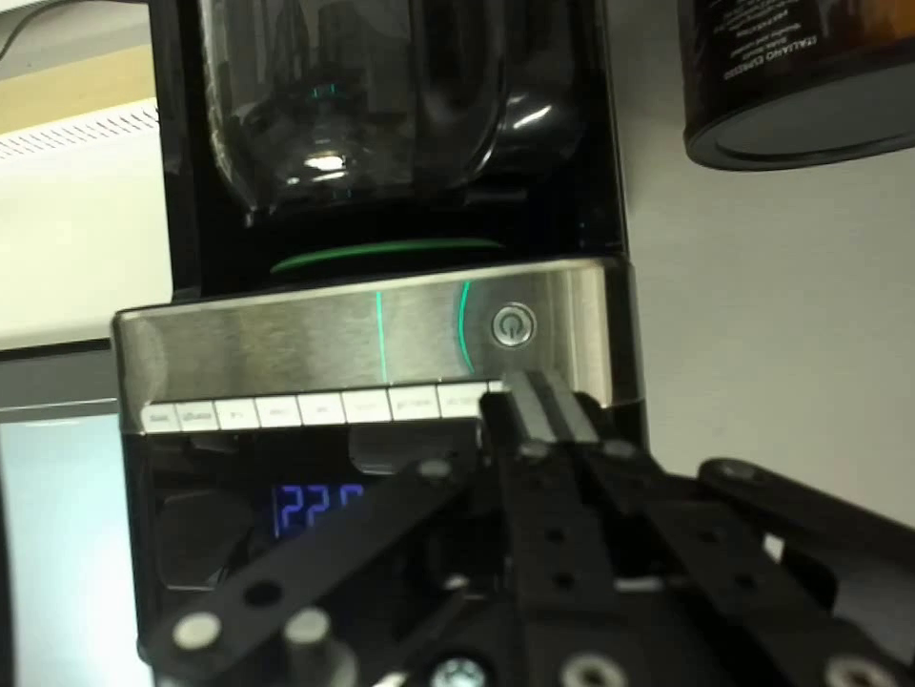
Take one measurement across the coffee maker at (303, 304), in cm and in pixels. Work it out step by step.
Physical size ≈ 18.8 cm
Endpoints: (114, 321), (631, 277)
Size in pixels = √((631 − 114)² + (321 − 277)²) = 519 px
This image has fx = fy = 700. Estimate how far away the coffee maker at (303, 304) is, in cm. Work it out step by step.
Depth = focal length × physical size / size in pixels = 700 × 18.8 / 519 = 25.4 cm
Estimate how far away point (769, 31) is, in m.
0.289
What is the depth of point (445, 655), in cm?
8.8
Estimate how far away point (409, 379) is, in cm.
22.1
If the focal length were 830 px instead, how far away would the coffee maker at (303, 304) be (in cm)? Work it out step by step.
Depth = focal length × physical size / size in pixels = 830 × 18.8 / 519 = 30.1 cm
